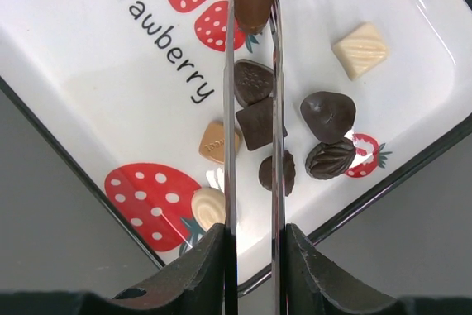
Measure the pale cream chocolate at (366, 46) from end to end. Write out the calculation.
True size ≈ 2.8 cm
Edges: (341, 63), (381, 38)
Apparent size = sqrt((381 - 341)^2 + (63 - 38)^2) = 47 px
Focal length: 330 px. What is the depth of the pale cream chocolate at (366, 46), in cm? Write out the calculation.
Distance from the camera = focal length * true size / apparent size = 330 * 2.8 / 47 = 19.7 cm
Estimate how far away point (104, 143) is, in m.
0.229
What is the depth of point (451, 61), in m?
0.205
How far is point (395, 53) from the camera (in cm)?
20.7
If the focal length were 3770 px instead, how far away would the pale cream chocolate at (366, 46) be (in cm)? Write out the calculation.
Distance from the camera = focal length * true size / apparent size = 3770 * 2.8 / 47 = 224.6 cm
